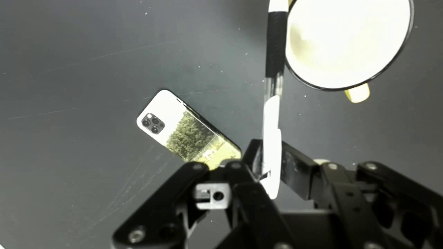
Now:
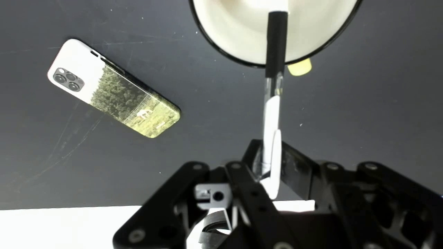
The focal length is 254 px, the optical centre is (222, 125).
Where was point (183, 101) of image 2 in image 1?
[244, 142]
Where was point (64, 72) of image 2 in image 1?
[151, 116]
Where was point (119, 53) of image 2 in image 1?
[197, 100]
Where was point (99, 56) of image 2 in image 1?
[182, 102]
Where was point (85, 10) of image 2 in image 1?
[179, 68]
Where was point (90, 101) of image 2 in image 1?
[166, 142]
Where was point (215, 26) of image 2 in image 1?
[297, 60]
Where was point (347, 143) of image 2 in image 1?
hidden
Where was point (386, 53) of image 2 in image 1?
[426, 92]
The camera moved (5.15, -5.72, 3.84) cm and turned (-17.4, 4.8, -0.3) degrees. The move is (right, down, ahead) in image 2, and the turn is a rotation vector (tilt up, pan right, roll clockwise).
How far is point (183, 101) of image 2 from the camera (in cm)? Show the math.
Match in image 1: (244, 142)
Lens distortion: small
Corrected for the turn = (244, 142) rotated by (17.4, -4.8, 0.3) degrees = (223, 64)
Parallax in x = 223 - 183 = 40 px
Pixels from centre = 223 - 222 = 1 px
Depth = (focal length * move right - pixels from centre * move ahead) / parallax = (254 * 5.15 - 1 * 3.84) / 40 = (1308.1 - 3.84) / 40 = 1304.26 / 40 = 32.6 cm
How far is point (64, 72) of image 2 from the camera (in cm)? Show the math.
Match in image 1: (151, 116)
Lens distortion: small
Corrected for the turn = (151, 116) rotated by (17.4, -4.8, 0.3) degrees = (122, 33)
Parallax in x = 122 - 64 = 58 px
Pixels from centre = 122 - 222 = -100 px
Depth = (focal length * move right - pixels from centre * move ahead) / parallax = (254 * 5.15 - (-100) * 3.84) / 58 = (1308.1 - (-384)) / 58 = 1692.1 / 58 = 29.2 cm
